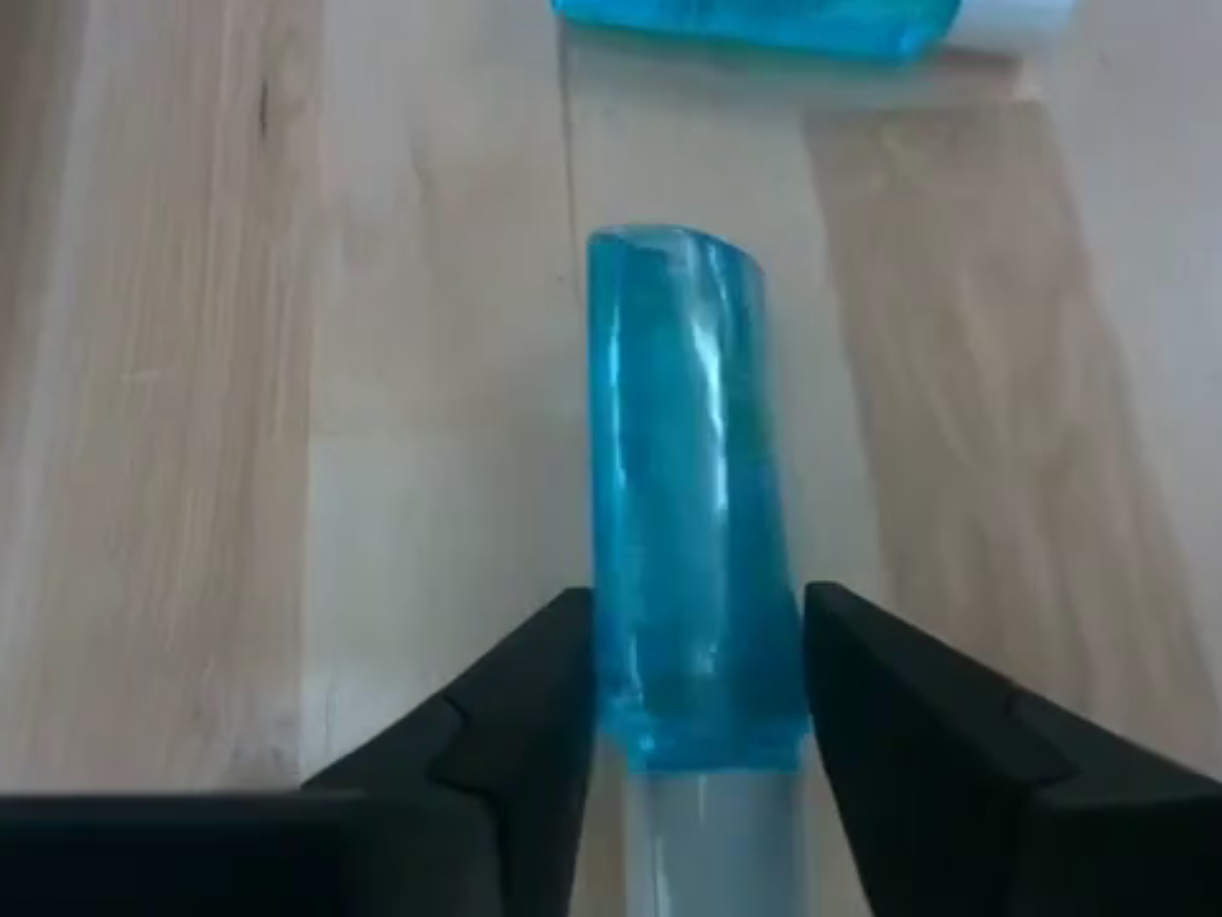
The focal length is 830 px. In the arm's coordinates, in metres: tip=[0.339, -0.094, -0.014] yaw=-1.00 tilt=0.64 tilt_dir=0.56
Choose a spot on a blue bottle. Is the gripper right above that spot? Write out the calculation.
Blue bottle: at (681, 485)
Spot straight below the gripper: (707, 610)
Offset right in the picture ~ -0.004 m
Offset up in the picture ~ 0.014 m
Picture right, in the arm's axes = (cos(yaw), sin(yaw)) = (cos(-1.00), sin(-1.00)) = (0.540, -0.841)
Picture up, in the arm's axes = (-sin(yaw), cos(yaw)) = (0.841, 0.540)
Move = offset right * picture right + offset up * picture up = -0.004 * (0.540, -0.841) + 0.014 * (0.841, 0.540) = (0.010, 0.011) m
Target = tip + move = (0.339, -0.094) + (0.010, 0.011) = (0.349, -0.083) m
Distance to move = sqrt(0.010**2 + 0.011**2) = 0.015 m
Lined up (within 0.02 m)? 0.015 < 0.02, so yes
